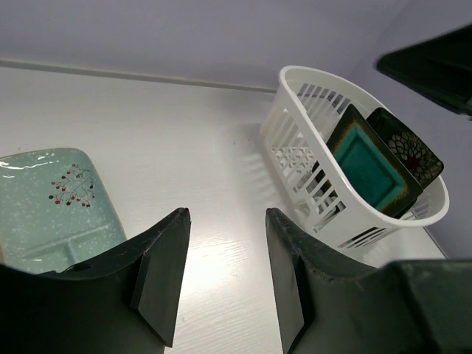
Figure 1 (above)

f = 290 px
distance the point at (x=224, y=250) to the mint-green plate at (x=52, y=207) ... 257 millimeters
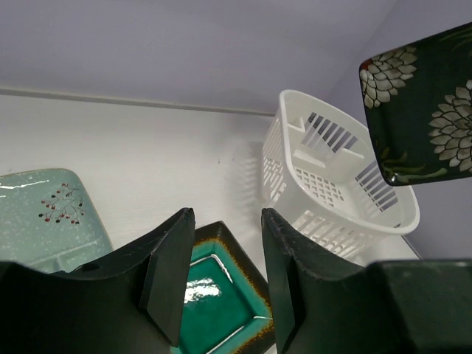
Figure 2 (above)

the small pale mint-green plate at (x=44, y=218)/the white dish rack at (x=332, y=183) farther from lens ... The white dish rack
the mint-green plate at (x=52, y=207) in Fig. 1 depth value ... 391 millimeters
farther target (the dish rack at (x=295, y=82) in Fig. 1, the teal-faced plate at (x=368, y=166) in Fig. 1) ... The dish rack
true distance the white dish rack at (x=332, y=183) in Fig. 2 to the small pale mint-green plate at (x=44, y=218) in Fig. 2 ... 669 millimeters
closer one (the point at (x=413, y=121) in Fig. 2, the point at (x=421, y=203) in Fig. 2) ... The point at (x=413, y=121) in Fig. 2
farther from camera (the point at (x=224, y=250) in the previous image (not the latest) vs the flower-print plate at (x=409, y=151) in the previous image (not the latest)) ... The flower-print plate at (x=409, y=151) in the previous image (not the latest)
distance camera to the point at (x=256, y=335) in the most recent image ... 408 millimeters
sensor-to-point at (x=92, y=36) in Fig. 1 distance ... 582 millimeters
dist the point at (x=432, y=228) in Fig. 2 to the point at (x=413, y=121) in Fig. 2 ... 522 millimeters
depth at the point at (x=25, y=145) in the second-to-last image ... 440 millimeters
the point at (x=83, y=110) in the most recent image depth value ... 603 millimeters
